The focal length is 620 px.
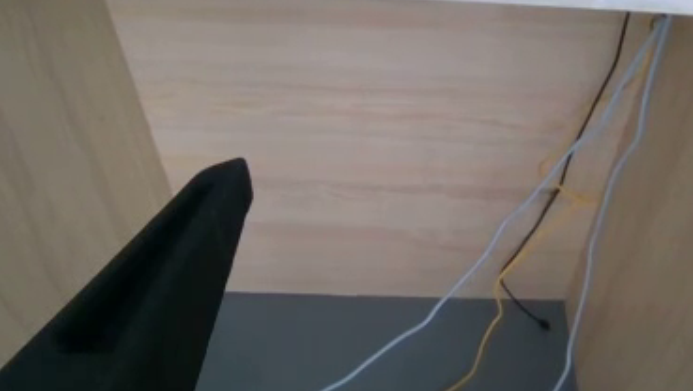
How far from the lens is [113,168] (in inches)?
36.77

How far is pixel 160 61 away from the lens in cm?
94.9

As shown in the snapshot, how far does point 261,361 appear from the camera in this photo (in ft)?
4.021

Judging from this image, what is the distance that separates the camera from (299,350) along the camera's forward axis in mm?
1232

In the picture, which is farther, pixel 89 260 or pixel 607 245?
pixel 607 245

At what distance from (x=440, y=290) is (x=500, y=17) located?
2.017ft

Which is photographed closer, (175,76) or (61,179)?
(61,179)

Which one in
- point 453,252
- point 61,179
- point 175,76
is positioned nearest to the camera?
point 61,179

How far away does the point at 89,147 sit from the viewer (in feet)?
2.860

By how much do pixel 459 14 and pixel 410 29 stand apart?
0.070 m

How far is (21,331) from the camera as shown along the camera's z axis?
2.466 ft

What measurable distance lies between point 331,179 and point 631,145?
0.489 meters

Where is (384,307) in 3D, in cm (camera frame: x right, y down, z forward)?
(8.1, 22.8, 127.2)

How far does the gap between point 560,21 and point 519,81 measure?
107 millimetres

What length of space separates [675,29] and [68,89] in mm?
758

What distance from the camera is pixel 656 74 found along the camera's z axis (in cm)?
80.2

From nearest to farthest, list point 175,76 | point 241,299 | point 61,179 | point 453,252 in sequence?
point 61,179
point 175,76
point 453,252
point 241,299

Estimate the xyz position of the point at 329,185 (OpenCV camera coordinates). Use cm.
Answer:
(-2.3, -1.6, 108.8)

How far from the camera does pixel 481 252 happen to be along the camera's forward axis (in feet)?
3.823

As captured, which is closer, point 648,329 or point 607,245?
point 648,329

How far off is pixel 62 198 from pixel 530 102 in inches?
24.97

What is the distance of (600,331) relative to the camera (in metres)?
1.007

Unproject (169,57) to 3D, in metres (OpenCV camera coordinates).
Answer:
(-0.244, -0.195, 0.944)
